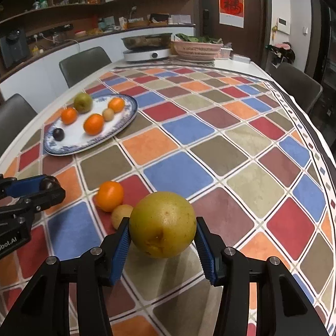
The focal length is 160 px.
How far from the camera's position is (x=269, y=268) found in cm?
5.5

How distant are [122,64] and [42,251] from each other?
32.61 inches

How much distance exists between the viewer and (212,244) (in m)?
0.08

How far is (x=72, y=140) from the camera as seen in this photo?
10.24 inches

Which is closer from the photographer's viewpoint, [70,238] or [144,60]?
[70,238]

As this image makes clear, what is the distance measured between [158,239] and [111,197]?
0.09m

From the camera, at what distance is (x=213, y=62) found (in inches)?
25.28

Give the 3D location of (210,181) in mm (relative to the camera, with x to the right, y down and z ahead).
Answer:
(53, 16, 193)

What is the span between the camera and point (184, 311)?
0.326ft

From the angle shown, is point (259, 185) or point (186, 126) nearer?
point (259, 185)

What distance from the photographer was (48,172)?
216mm

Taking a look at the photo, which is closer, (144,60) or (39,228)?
(39,228)

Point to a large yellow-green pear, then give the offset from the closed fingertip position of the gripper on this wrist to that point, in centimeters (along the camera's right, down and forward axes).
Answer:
[162, 224], offset (0.0, -1.3, -4.1)

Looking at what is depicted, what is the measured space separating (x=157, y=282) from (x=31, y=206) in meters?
0.13

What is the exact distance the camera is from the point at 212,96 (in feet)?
1.14

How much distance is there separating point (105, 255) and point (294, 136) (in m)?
0.37

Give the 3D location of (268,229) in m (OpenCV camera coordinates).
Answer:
(0.116, 0.068, 0.147)

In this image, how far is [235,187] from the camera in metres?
0.18
